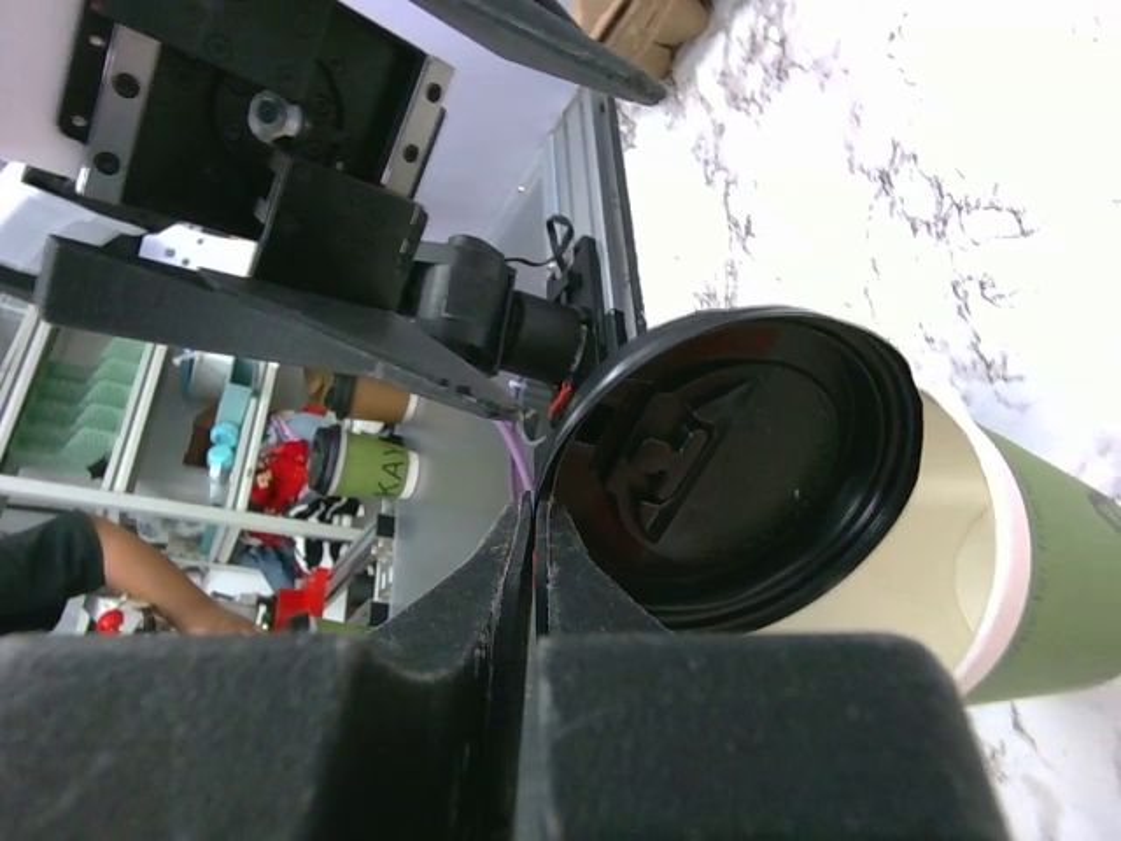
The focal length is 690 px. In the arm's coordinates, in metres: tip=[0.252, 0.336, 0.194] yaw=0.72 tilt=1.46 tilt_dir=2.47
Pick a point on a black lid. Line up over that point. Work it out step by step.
Black lid: at (733, 463)
Where the gripper would land: (649, 537)
Offset right in the image ~ 0.018 m
Offset up in the image ~ 0.015 m
Image right, in the arm's axes = (cos(yaw), sin(yaw)) = (cos(0.72), sin(0.72)) = (0.752, 0.659)
Image up, in the arm's axes = (-sin(yaw), cos(yaw)) = (-0.659, 0.752)
Move = offset right * image right + offset up * image up = 0.018 * (0.752, 0.659) + 0.015 * (-0.659, 0.752) = (0.004, 0.023) m
New position = tip + move = (0.252, 0.336) + (0.004, 0.023) = (0.256, 0.359) m
Length of the move = sqrt(0.004**2 + 0.023**2) = 0.023 m
Lined up before the move (within 0.02 m)? 0.023 >= 0.02, so no
